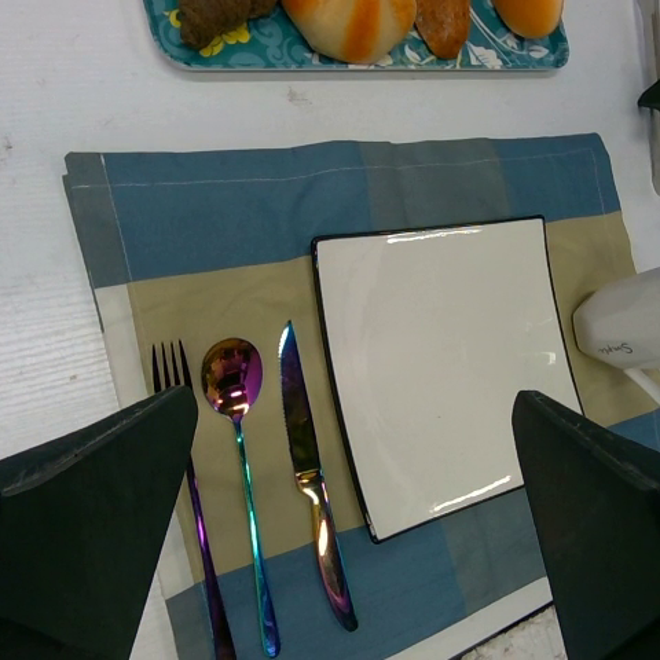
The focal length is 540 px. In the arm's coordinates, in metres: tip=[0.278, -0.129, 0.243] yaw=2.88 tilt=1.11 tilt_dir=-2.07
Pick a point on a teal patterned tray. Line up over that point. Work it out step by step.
Teal patterned tray: pixel (264, 44)
Spot straight below the gripper: (218, 418)
Gap right in the image ≈ 0.016 m
Gap up in the image ≈ 0.270 m
Image right, in the arm's axes = (cos(yaw), sin(yaw)) = (cos(2.88), sin(2.88)) = (-0.966, 0.259)
Image up, in the arm's axes = (-sin(yaw), cos(yaw)) = (-0.259, -0.966)
Move = gap right * image right + gap up * image up = 0.016 * (-0.966, 0.259) + 0.270 * (-0.259, -0.966) = (-0.085, -0.257) m
Target = tip + move = (0.278, -0.129) + (-0.085, -0.257) = (0.193, -0.386) m
Length of the move = sqrt((-0.085)^2 + (-0.257)^2) = 0.271 m
Lined up before the move (within 0.02 m)? 0.271 >= 0.02, so no
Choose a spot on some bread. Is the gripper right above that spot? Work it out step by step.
Bread: pixel (349, 30)
Spot straight below the gripper: (218, 418)
Gap right in the image ≈ 0.068 m
Gap up in the image ≈ 0.270 m
Image right, in the arm's axes = (cos(yaw), sin(yaw)) = (cos(2.88), sin(2.88)) = (-0.966, 0.259)
Image up, in the arm's axes = (-sin(yaw), cos(yaw)) = (-0.259, -0.966)
Move = gap right * image right + gap up * image up = 0.068 * (-0.966, 0.259) + 0.270 * (-0.259, -0.966) = (-0.136, -0.243) m
Target = tip + move = (0.278, -0.129) + (-0.136, -0.243) = (0.142, -0.372) m
Length of the move = sqrt((-0.136)^2 + (-0.243)^2) = 0.278 m
Lined up (within 0.02 m)? 0.278 >= 0.02, so no
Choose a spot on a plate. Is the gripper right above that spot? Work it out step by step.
Plate: pixel (442, 319)
Spot straight below the gripper: (218, 418)
Gap right in the image ≈ 0.162 m
Gap up in the image ≈ 0.076 m
Image right, in the arm's axes = (cos(yaw), sin(yaw)) = (cos(2.88), sin(2.88)) = (-0.966, 0.259)
Image up, in the arm's axes = (-sin(yaw), cos(yaw)) = (-0.259, -0.966)
Move = gap right * image right + gap up * image up = 0.162 * (-0.966, 0.259) + 0.076 * (-0.259, -0.966) = (-0.176, -0.031) m
Target = tip + move = (0.278, -0.129) + (-0.176, -0.031) = (0.102, -0.160) m
Length of the move = sqrt((-0.176)^2 + (-0.031)^2) = 0.179 m
Lined up (within 0.02 m)? 0.179 >= 0.02, so no
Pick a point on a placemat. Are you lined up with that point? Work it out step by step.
Placemat: pixel (194, 239)
Spot straight below the gripper: (218, 418)
Gap right in the image ≈ -0.023 m
Gap up in the image ≈ 0.116 m
Image right, in the arm's axes = (cos(yaw), sin(yaw)) = (cos(2.88), sin(2.88)) = (-0.966, 0.259)
Image up, in the arm's axes = (-sin(yaw), cos(yaw)) = (-0.259, -0.966)
Move = gap right * image right + gap up * image up = -0.023 * (-0.966, 0.259) + 0.116 * (-0.259, -0.966) = (-0.008, -0.118) m
Target = tip + move = (0.278, -0.129) + (-0.008, -0.118) = (0.270, -0.247) m
Length of the move = sqrt((-0.008)^2 + (-0.118)^2) = 0.118 m
Lined up (within 0.02 m)? 0.118 >= 0.02, so no
